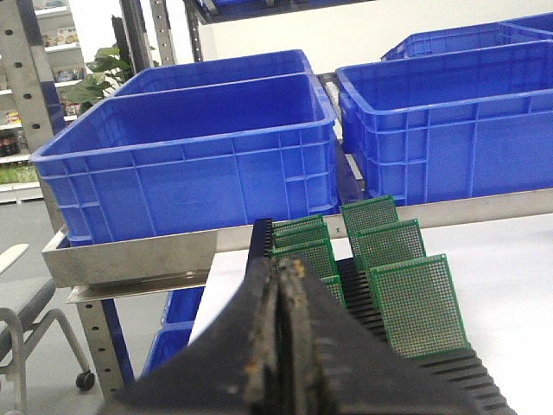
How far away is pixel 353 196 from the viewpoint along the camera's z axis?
25.97 inches

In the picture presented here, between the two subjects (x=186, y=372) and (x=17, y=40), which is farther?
(x=17, y=40)

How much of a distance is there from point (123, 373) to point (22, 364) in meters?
0.388

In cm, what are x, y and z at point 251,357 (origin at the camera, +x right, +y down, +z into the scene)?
(-0.4, 2.7, 6.7)

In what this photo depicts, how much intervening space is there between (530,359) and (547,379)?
0.024 meters

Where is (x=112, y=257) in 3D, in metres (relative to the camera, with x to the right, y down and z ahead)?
(-0.245, 0.103, 0.633)

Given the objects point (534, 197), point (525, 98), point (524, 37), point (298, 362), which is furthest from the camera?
point (524, 37)

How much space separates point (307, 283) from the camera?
0.099m

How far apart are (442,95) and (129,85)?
0.688 meters

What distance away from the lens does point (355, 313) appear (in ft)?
1.337

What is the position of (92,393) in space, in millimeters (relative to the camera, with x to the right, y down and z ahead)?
(-625, 693, 1442)

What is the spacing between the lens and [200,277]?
25.99 inches

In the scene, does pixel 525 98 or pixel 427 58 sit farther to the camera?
pixel 427 58

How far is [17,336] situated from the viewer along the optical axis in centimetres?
106.5

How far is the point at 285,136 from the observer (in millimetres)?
564

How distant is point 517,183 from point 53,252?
0.679 metres

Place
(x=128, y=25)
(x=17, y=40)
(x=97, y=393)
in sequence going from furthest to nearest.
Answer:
(x=97, y=393), (x=128, y=25), (x=17, y=40)

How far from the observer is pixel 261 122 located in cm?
86.5

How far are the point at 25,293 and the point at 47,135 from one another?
725 mm

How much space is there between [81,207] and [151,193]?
0.332 ft

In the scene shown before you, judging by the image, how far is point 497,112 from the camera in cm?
56.4

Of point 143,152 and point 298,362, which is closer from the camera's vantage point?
point 298,362

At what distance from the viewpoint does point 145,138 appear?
87.7 cm
